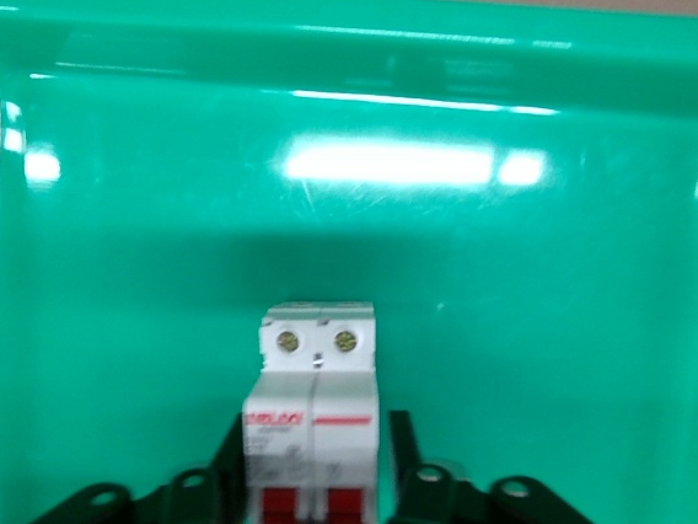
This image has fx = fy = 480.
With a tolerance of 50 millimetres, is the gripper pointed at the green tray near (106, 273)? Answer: Nope
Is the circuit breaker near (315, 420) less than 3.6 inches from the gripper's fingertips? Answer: Yep
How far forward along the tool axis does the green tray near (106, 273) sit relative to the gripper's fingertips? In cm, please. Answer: Around 3.4 centimetres
